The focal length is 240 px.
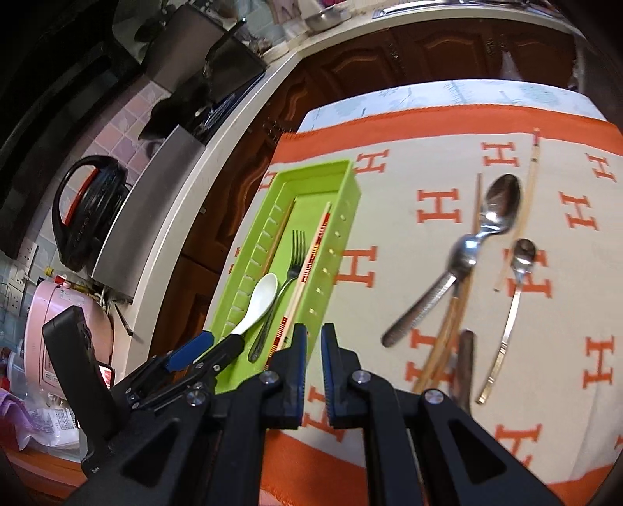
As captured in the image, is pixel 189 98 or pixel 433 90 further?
pixel 189 98

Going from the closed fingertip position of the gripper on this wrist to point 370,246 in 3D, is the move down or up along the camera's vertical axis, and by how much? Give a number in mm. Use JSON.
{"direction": "up", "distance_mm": 58}

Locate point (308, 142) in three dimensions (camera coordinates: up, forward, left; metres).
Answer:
(0.227, 0.390, 0.009)

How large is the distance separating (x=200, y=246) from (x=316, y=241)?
10.12 inches

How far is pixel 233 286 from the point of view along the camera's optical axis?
0.902ft

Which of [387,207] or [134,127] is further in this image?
[134,127]

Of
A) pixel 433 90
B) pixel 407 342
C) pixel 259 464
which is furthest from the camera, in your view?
pixel 433 90

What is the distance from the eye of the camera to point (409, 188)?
0.800ft

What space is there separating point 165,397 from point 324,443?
0.145m

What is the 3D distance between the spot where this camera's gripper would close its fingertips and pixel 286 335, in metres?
0.125

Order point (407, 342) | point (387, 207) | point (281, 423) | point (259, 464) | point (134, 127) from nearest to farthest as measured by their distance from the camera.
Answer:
point (259, 464) < point (281, 423) < point (407, 342) < point (387, 207) < point (134, 127)

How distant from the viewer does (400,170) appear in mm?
260

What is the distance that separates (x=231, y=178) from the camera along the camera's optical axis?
1.536ft

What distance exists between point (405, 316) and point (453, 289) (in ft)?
0.159

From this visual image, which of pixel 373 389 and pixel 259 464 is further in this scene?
pixel 373 389

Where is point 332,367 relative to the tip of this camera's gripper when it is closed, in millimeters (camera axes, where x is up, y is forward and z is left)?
(0, -48, -6)

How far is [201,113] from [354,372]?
82.9cm

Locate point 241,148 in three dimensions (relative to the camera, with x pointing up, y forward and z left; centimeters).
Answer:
(27.3, 47.9, 16.4)

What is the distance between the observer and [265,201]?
11.82 inches

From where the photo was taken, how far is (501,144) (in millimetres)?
196

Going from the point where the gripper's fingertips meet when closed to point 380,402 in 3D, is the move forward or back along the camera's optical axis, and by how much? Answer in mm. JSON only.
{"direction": "back", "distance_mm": 69}

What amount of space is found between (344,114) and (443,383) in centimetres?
46.4

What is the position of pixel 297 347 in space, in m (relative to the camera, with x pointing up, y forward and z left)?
(-0.032, 0.093, 0.006)

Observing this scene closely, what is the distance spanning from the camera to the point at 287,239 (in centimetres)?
31.1

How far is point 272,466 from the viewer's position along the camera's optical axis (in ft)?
0.605

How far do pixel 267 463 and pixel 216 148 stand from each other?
0.519 metres

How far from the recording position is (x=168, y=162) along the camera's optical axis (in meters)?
0.377
